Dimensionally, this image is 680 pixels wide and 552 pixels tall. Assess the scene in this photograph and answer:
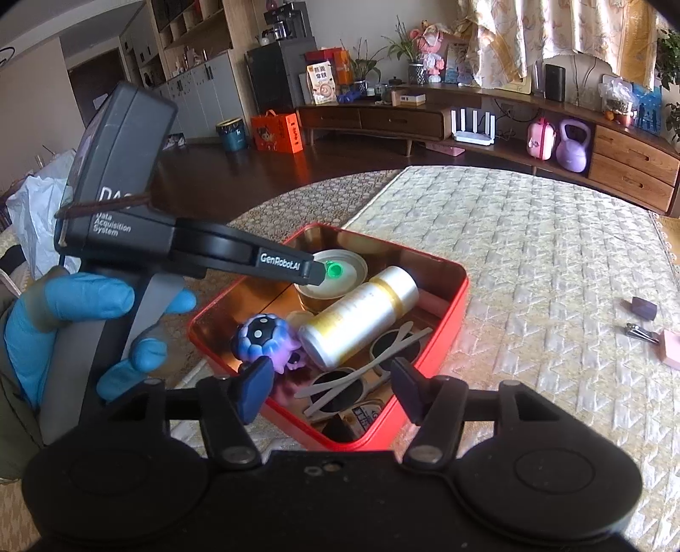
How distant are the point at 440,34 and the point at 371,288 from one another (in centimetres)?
192.9

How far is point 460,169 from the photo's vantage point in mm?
523

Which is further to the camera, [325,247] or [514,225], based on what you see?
[514,225]

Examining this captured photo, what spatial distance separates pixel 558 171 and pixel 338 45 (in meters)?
1.768

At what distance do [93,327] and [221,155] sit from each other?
3008 millimetres

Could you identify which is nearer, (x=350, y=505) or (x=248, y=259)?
(x=350, y=505)

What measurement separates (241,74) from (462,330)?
2.935 metres

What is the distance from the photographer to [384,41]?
162.3 cm

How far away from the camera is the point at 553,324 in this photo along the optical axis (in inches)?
10.25

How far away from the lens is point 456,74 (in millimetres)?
1472

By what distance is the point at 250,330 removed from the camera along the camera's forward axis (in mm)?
248

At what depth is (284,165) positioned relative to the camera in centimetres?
206.4

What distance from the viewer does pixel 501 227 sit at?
0.387m

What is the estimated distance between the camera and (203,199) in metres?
1.928

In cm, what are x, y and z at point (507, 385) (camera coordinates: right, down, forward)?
(5.2, 2.9, 8.2)

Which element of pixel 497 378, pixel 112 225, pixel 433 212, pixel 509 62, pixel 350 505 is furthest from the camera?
pixel 509 62

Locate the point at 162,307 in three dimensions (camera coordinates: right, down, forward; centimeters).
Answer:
(-9.5, 0.9, 15.9)
